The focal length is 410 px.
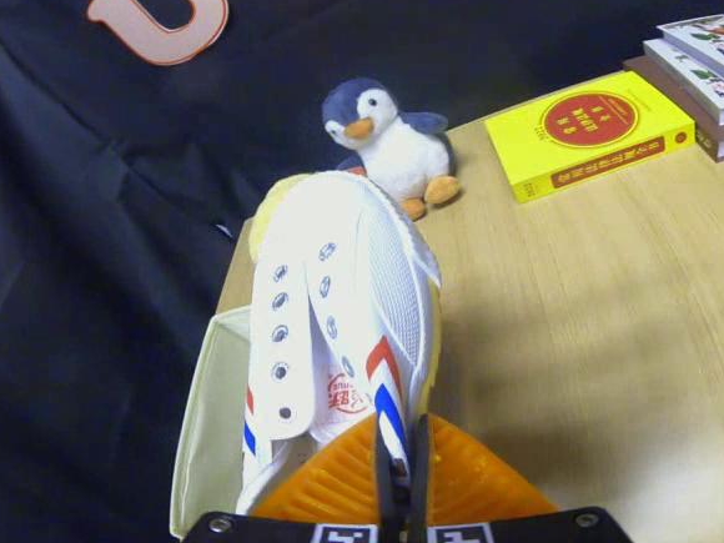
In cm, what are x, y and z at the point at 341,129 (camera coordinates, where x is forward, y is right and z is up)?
(49.7, -2.9, 20.9)

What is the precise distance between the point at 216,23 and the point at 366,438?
2.687 feet

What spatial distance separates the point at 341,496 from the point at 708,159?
55.3 cm

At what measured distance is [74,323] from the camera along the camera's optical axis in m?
0.76

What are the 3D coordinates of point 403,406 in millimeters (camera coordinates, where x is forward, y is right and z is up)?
(131, 13, -52)

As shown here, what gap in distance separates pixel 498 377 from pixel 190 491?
0.31m

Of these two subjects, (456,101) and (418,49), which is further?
(456,101)

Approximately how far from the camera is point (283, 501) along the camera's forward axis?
0.09 meters

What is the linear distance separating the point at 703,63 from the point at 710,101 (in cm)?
10.7

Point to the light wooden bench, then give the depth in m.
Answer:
(687,307), 0.288 m

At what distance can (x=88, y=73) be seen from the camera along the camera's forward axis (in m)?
0.70

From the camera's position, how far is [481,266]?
18.37 inches

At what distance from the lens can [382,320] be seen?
5.53 inches

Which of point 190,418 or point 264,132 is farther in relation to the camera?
point 264,132

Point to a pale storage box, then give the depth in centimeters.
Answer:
(211,420), 36.1 centimeters

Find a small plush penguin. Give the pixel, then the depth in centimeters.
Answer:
(388, 139), 51.7 centimeters

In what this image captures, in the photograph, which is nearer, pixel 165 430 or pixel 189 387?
pixel 165 430

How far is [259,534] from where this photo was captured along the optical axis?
67 millimetres

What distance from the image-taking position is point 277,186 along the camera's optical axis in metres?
0.62

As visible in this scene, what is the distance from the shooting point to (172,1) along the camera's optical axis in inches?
22.02
